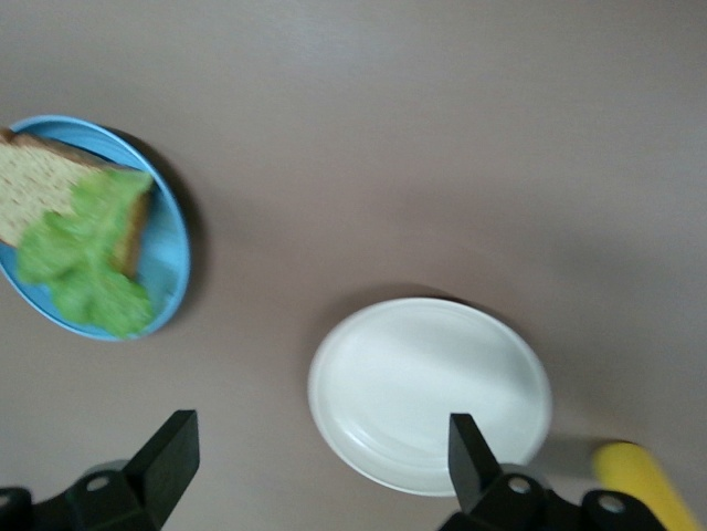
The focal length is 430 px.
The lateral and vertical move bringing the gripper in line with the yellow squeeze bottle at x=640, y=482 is 239 mm right and 132 mm down.
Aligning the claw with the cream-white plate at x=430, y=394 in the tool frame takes 78 mm right and 77 mm down.
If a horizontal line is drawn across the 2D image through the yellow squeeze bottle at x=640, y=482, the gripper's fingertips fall above it.
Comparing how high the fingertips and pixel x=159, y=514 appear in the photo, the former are higher.
